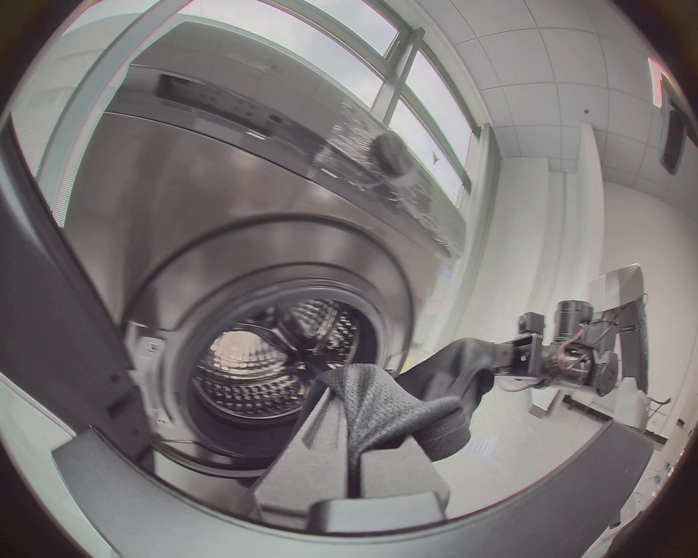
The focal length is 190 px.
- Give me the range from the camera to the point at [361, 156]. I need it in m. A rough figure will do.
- about 0.18 m
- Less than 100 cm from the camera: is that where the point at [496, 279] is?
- nope
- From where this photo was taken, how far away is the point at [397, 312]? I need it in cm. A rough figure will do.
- about 32 cm
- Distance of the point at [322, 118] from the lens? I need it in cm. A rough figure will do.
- about 15 cm
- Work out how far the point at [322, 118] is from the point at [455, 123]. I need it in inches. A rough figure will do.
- about 91 in
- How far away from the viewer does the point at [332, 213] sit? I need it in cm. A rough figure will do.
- about 19 cm
